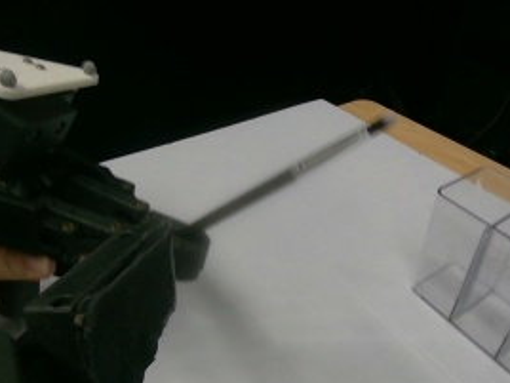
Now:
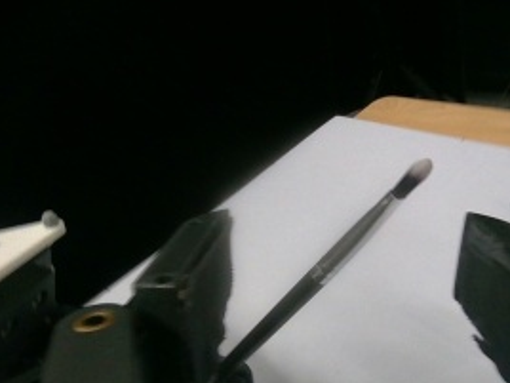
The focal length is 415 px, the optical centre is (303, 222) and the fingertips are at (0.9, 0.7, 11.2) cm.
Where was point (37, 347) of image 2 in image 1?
[40, 164]
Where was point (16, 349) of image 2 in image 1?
[25, 157]
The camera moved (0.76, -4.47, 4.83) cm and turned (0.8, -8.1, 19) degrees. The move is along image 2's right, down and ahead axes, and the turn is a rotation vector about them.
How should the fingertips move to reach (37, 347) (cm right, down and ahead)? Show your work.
Same point in image 1: (40, 164)
Lens distortion: small
Without the rotation = (40, 164) rotated by (-0.8, 8.1, -19) degrees = (112, 247)
Shift in y = 247 - 347 = -100 px
Pixels from centre = 247 - 222 = 25 px
Depth = (focal length · move down - pixels from centre · move ahead) / shift = (415 · (-4.47) - 25 · 4.83) / (-100) = (-1855.05 - 120.75) / (-100) = -1975.8 / (-100) = 19.8 cm
Right of the camera ≈ -12.9 cm
Down from the camera ≈ 6.0 cm
From the fingertips = (right, down, depth) - fingertips = (-12.9, 6.0, 19.8) - (0.9, 0.7, 11.2) = (-13.8, 5.3, 8.6) cm
Between the fingers? no
